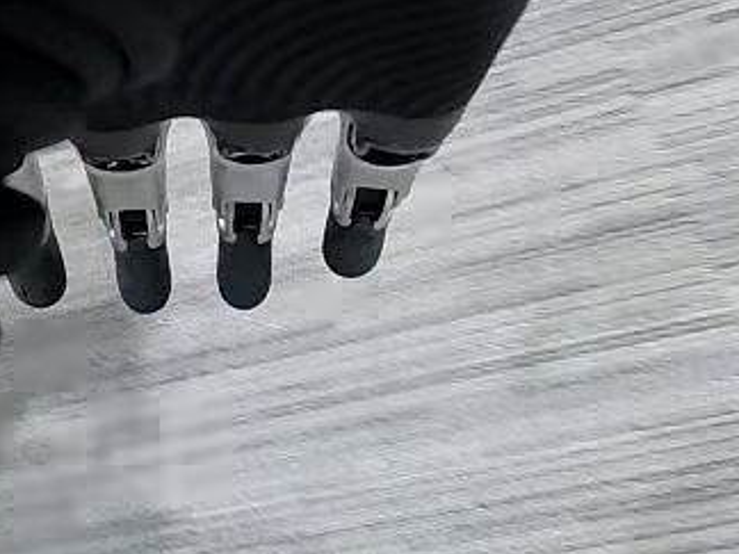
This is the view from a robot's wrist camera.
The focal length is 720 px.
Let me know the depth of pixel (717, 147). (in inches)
approximately 27.6 inches

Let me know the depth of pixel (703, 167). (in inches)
approximately 27.4 inches

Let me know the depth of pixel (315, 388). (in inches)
approximately 25.0 inches

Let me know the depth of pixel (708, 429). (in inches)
approximately 25.5 inches

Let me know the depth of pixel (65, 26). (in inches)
approximately 2.4 inches

